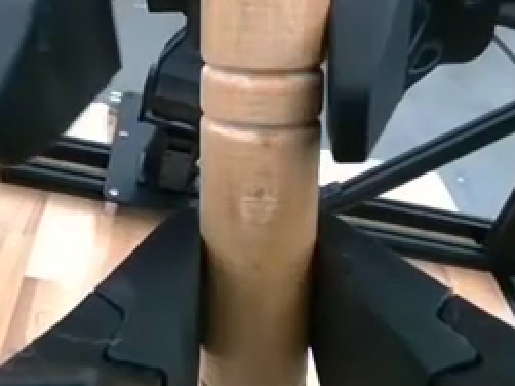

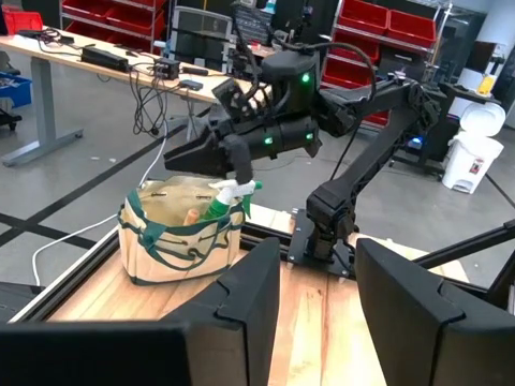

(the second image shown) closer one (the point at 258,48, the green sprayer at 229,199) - The green sprayer at 229,199
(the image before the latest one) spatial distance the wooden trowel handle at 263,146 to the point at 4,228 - 54.2 cm
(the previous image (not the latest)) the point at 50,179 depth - 63.6 cm
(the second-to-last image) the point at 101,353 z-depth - 6.3 cm
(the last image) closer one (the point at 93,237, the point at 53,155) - The point at 93,237
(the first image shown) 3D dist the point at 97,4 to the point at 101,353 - 9.2 cm
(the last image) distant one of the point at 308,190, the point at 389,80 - The point at 308,190
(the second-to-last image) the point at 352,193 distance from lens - 67.2 cm
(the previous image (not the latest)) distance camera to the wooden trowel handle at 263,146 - 8.8 cm
